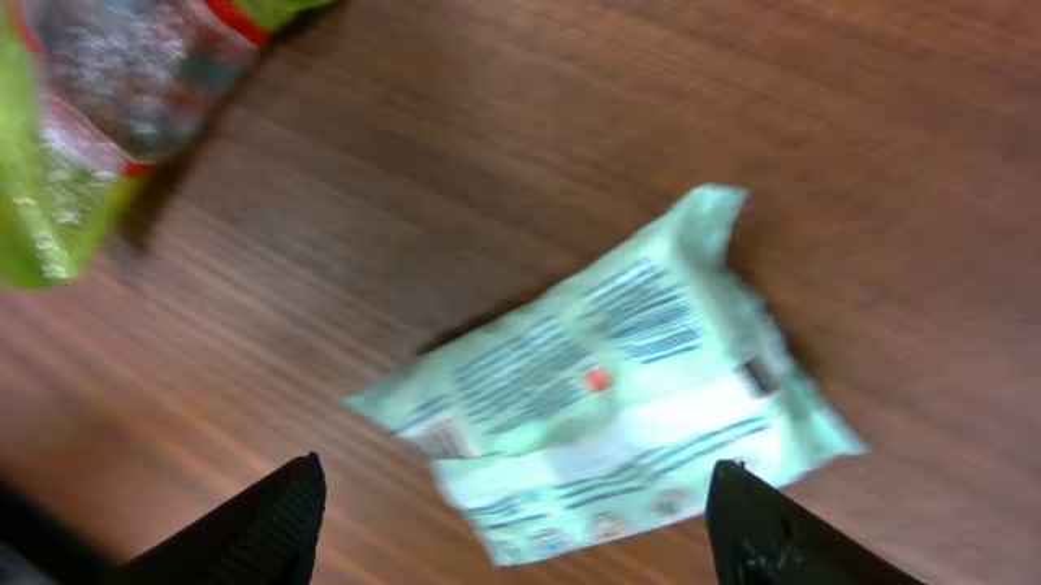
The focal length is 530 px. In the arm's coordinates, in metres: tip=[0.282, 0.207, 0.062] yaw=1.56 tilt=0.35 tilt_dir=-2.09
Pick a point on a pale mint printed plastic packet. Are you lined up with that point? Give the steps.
Pale mint printed plastic packet: at (576, 411)
Spot straight below the gripper: (565, 387)
Gap right in the picture ≈ 0.003 m
Gap up in the picture ≈ -0.006 m
Picture right, in the arm's axes = (cos(yaw), sin(yaw)) = (cos(1.56), sin(1.56)) = (0.011, 1.000)
Picture up, in the arm's axes = (-sin(yaw), cos(yaw)) = (-1.000, 0.011)
Move = gap right × picture right + gap up × picture up = 0.003 × (0.011, 1.000) + (-0.006) × (-1.000, 0.011) = (0.006, 0.003) m
Goal = tip + move = (0.282, 0.207) + (0.006, 0.003) = (0.288, 0.210) m
Length of the move = √(0.006² + 0.003²) = 0.007 m
Lined up (within 0.02 m)? 0.007 < 0.02, so yes
